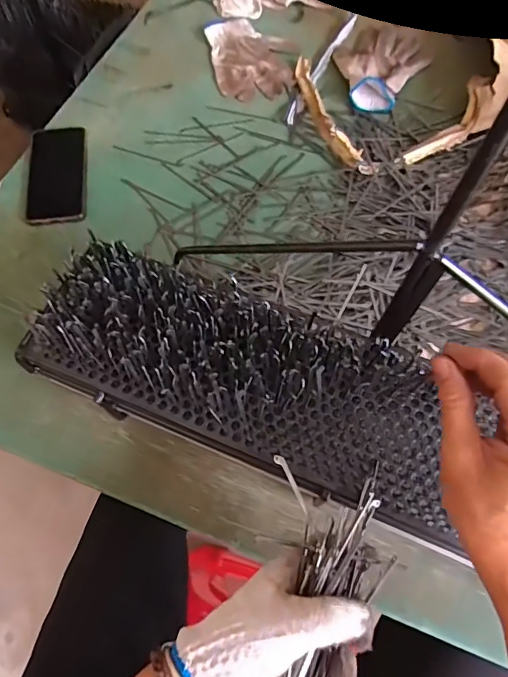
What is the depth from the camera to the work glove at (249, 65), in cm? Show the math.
Edges: (209, 52), (294, 52)
Real size parallel to the image plane ≈ 13.2 cm
Size in the image = 294 - 209 = 85 px
Focal length ≈ 450 px
Distance from the camera = focal length * real size / size in the image = 450 * 13.2 / 85 = 69.9 cm
